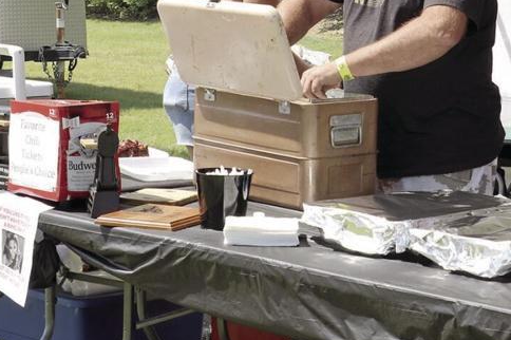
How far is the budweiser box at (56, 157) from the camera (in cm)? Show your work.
Opposite edges: (8, 129), (118, 129)
True size ~ 29.2 cm
Size in the image = 118 - 8 = 110 px
Focal length ~ 1400 px
Depth = focal length * true size / size in the image = 1400 * 29.2 / 110 = 371.6 cm
